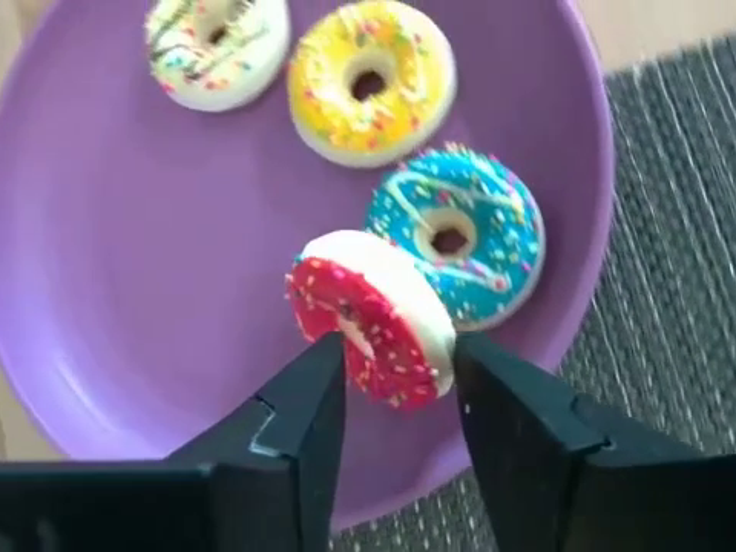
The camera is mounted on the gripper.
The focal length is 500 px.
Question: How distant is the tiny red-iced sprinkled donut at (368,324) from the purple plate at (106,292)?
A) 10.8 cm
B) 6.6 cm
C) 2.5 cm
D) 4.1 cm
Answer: A)

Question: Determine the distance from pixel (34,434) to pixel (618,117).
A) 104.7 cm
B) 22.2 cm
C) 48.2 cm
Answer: B)

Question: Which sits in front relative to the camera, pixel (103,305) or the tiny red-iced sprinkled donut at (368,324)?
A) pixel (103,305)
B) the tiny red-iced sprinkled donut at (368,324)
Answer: B)

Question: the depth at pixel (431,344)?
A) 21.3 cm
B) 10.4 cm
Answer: B)

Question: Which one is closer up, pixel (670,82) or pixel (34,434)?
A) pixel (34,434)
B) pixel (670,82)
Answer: B)

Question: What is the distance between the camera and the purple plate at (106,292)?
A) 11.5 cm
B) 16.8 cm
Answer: B)

